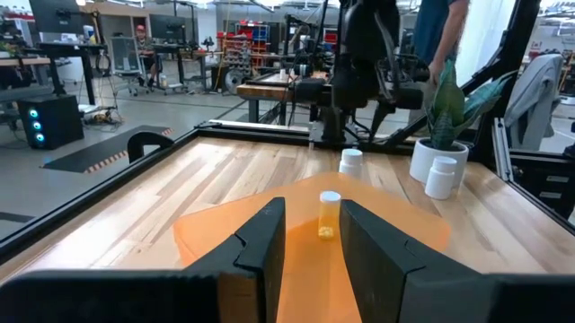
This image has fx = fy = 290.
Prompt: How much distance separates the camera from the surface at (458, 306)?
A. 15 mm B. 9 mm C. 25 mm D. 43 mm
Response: D.

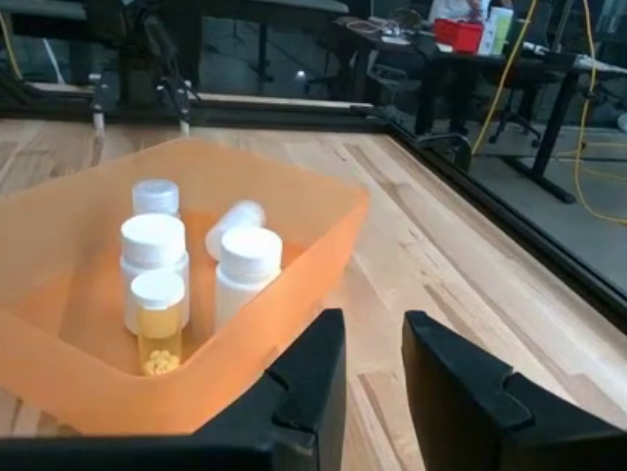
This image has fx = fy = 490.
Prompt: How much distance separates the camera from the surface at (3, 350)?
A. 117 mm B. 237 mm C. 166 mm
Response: B.

